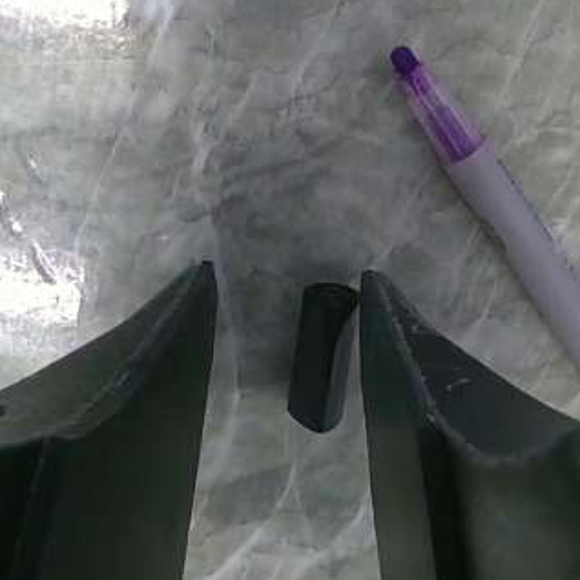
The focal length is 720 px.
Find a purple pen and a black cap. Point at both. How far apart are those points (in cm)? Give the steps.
Purple pen: at (520, 236), depth: about 15.2 cm
Black cap: at (323, 356), depth: about 15.4 cm
Gap in the image plane: about 4.9 cm
Depth gap = 15.4 - 15.2 = 0.2 cm
Total distance = sqrt(gap in the image plane^2 + depth gap^2) = sqrt(4.9^2 + 0.2^2) = 4.9 cm
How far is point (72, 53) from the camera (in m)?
0.14
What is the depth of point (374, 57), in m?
0.14
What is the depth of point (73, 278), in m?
0.15
